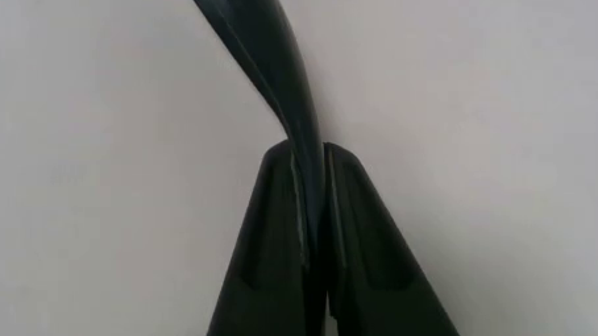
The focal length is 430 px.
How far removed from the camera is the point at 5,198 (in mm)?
136

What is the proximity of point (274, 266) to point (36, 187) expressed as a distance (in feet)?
0.327

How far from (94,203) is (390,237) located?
3.98 inches

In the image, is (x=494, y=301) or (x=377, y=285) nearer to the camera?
(x=377, y=285)

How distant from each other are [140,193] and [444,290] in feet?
0.366

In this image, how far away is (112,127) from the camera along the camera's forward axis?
0.149 meters

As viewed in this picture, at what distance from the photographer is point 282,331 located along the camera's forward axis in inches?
2.83

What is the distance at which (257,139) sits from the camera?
155mm

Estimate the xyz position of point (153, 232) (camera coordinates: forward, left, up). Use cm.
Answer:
(14.2, 4.9, -2.1)

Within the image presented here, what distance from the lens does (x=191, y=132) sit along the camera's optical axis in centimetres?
15.3

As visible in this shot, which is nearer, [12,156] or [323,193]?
[323,193]

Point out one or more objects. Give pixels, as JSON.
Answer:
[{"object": "bench", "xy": [518, 131]}, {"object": "spoon", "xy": [253, 40]}]

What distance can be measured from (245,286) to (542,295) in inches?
5.05

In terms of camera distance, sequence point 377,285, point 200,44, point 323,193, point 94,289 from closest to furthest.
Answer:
1. point 377,285
2. point 323,193
3. point 94,289
4. point 200,44

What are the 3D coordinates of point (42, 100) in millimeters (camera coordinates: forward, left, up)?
(148, 91, 24)

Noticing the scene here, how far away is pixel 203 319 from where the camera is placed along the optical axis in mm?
137

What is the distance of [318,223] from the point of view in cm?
9.8

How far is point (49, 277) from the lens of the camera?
0.432 ft
